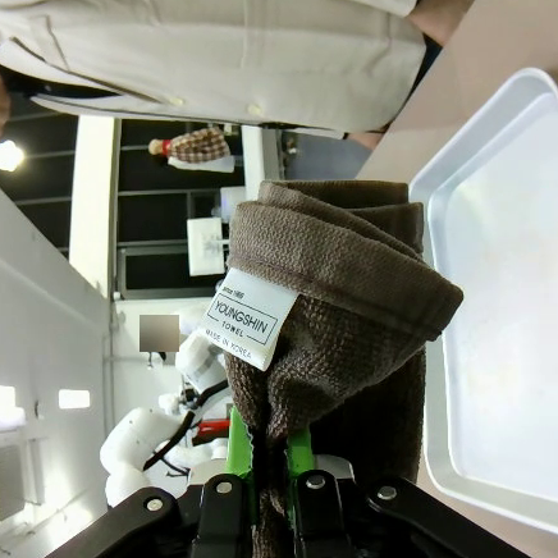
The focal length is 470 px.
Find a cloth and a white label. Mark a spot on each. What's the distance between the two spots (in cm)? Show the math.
Cloth: at (338, 241), depth ≈ 10.6 cm
White label: at (242, 321), depth ≈ 11.6 cm
Difference across the image ≈ 2.9 cm
Depth difference = 11.6 − 10.6 = 1.0 cm
Total distance = √(difference across the image² + depth difference²) = √(2.9² + 1.0²) = 3.1 cm
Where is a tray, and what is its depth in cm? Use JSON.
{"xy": [526, 430], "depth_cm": 34.7}
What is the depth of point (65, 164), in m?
5.149
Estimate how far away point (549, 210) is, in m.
0.316
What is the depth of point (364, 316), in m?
0.107
